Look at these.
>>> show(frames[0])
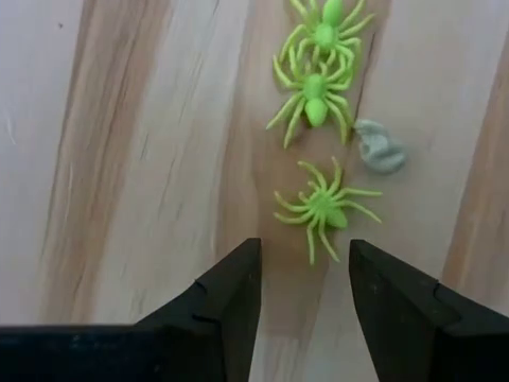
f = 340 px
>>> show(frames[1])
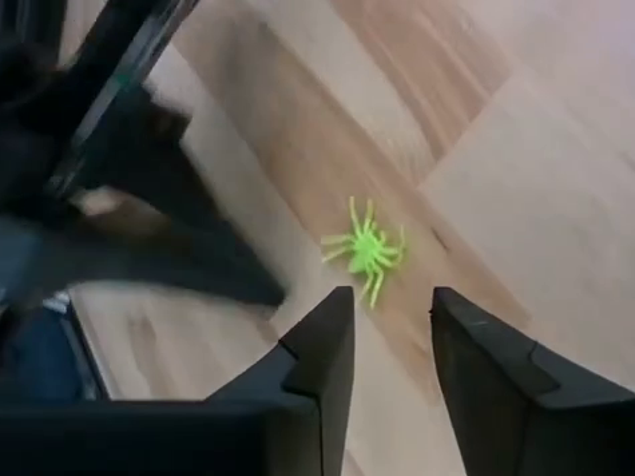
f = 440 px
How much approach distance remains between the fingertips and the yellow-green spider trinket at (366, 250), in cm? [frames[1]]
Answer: 4 centimetres
